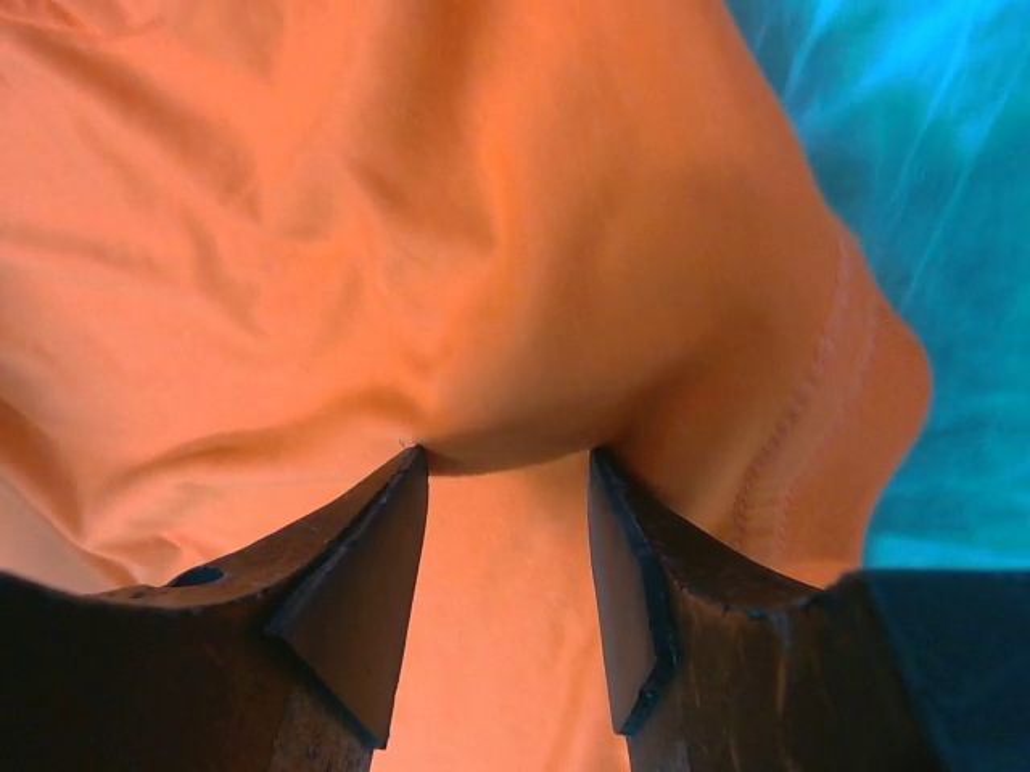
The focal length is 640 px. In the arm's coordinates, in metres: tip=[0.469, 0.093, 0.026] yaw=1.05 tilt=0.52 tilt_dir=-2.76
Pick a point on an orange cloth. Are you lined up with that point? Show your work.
Orange cloth: at (316, 237)
Spot straight below the gripper: (511, 452)
Gap right in the picture ~ -0.051 m
Gap up in the picture ~ 0.045 m
Picture right, in the arm's axes = (cos(yaw), sin(yaw)) = (cos(1.05), sin(1.05)) = (0.498, 0.867)
Picture up, in the arm's axes = (-sin(yaw), cos(yaw)) = (-0.867, 0.498)
Move = gap right * picture right + gap up * picture up = -0.051 * (0.498, 0.867) + 0.045 * (-0.867, 0.498) = (-0.064, -0.022) m
Target = tip + move = (0.469, 0.093) + (-0.064, -0.022) = (0.405, 0.071) m
Length of the move = sqrt((-0.064)**2 + (-0.022)**2) = 0.068 m
Lined up (within 0.02 m)? 0.068 >= 0.02, so no
